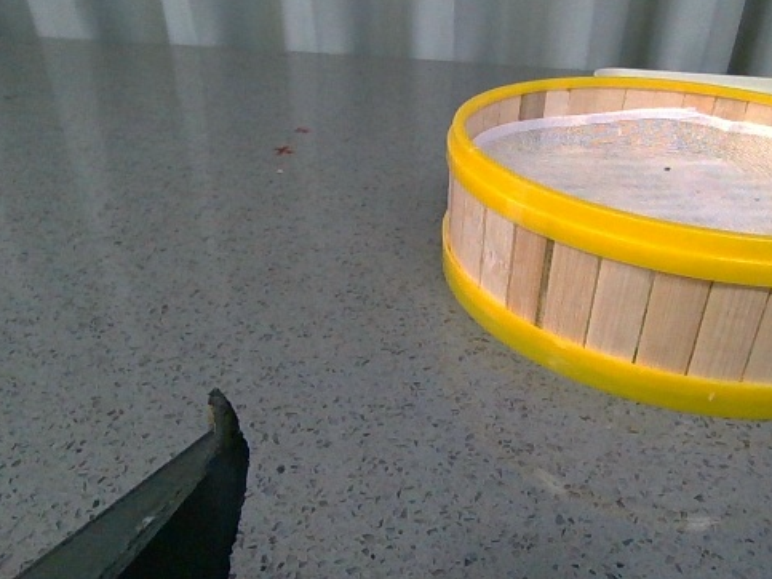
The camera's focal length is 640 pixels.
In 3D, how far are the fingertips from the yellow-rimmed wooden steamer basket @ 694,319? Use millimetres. 128 mm.
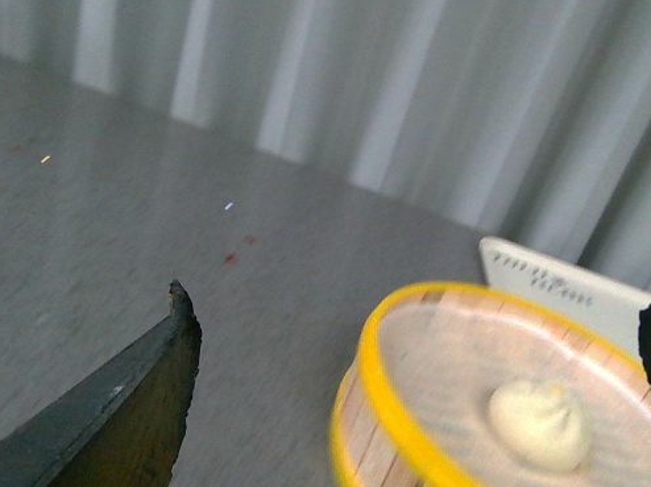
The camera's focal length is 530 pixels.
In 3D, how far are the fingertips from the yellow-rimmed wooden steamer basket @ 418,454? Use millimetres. 144 mm.
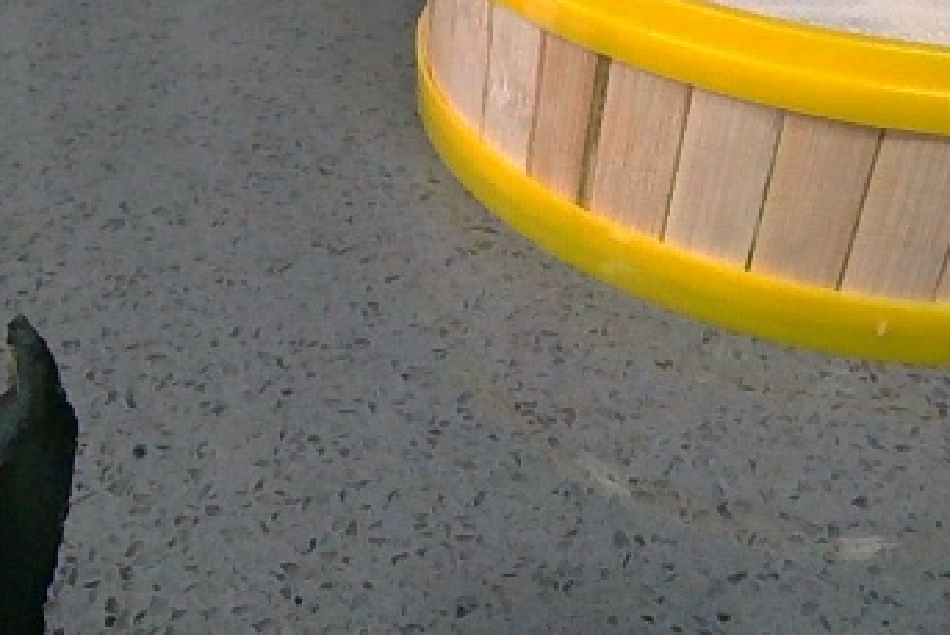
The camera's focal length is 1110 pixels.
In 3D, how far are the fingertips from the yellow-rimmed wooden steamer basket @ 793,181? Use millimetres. 126 mm.
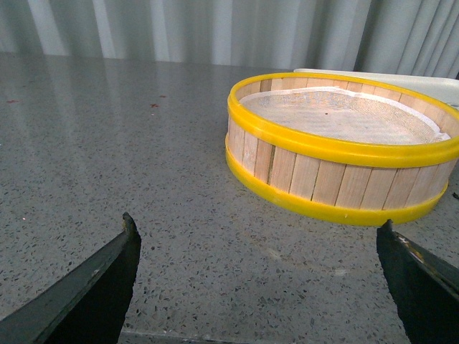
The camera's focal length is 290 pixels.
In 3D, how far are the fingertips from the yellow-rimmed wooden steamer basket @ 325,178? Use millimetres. 126 mm.
